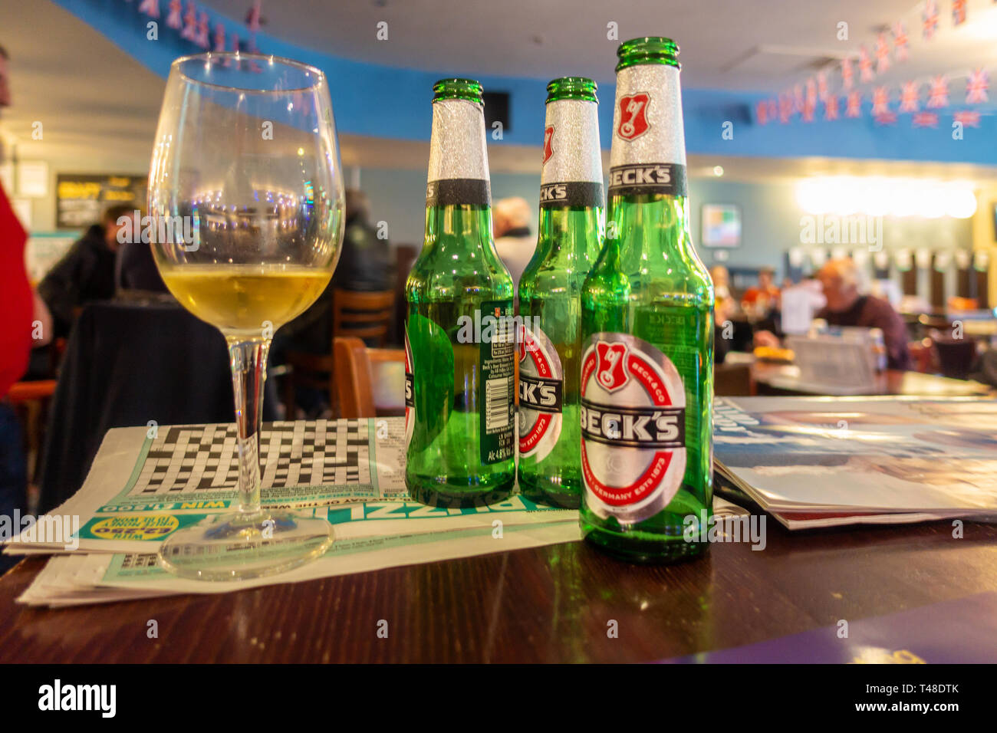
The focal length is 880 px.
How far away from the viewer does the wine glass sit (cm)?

36.8cm

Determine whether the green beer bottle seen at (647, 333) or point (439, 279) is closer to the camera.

the green beer bottle seen at (647, 333)

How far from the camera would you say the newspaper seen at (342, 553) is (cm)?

36.1cm

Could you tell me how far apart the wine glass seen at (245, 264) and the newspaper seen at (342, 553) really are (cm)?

12.8cm

